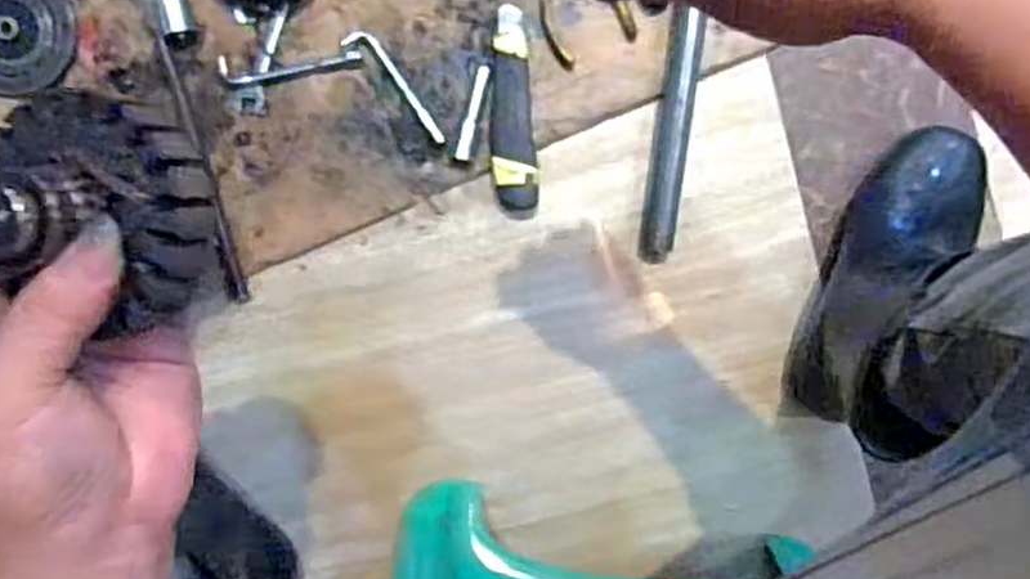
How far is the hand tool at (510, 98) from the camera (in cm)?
73.7
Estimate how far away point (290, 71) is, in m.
0.744
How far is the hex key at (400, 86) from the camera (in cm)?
73.9
